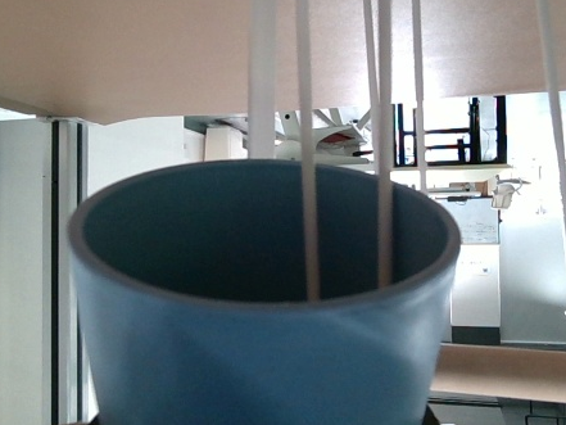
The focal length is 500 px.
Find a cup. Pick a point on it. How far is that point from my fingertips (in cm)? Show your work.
Where the fingertips would meet: pixel (274, 385), depth ≈ 16.4 cm
Cup: pixel (265, 371), depth ≈ 7.3 cm
Forward = object depth - fingertip depth = 7.3 - 16.4 = -9.1 cm
Right of the fingertips ≈ 0.4 cm
Down from the fingertips ≈ -3.7 cm
Distance = sqrt(forward^2 + right^2 + down^2) = sqrt((-9.1)^2 + 0.4^2 + (-3.7)^2) = 9.8 cm
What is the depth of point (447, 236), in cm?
9.6
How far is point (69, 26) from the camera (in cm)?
30.5
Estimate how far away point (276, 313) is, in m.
0.07
